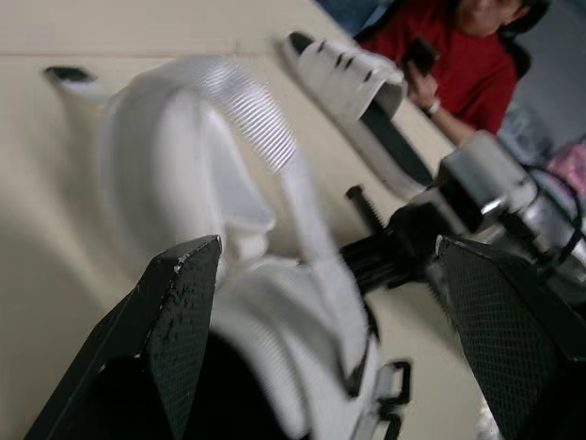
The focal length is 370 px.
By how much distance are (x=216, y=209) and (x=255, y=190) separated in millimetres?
38

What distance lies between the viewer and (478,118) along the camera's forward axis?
1.02 metres

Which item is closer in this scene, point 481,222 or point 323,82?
point 481,222

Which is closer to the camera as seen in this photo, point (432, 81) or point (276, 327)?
point (276, 327)

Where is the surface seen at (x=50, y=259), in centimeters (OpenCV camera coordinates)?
(-11.1, 1.8, 16.9)

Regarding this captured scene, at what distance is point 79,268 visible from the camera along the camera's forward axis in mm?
174

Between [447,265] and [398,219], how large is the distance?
0.15m

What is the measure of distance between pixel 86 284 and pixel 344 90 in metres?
0.33

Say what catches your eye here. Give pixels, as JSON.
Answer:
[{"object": "ribbed straps", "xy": [258, 116]}]

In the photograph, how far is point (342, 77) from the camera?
0.41 metres

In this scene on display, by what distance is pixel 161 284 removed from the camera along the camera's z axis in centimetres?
6.9

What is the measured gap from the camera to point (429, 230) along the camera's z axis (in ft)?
0.76

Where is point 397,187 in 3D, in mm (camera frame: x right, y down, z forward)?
(115, -36, 406)

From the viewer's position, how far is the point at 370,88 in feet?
1.31

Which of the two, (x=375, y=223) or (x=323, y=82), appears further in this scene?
(x=323, y=82)

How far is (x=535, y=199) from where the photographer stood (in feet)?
0.62

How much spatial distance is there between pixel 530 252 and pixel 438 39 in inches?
39.74

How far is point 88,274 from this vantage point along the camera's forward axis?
0.573ft
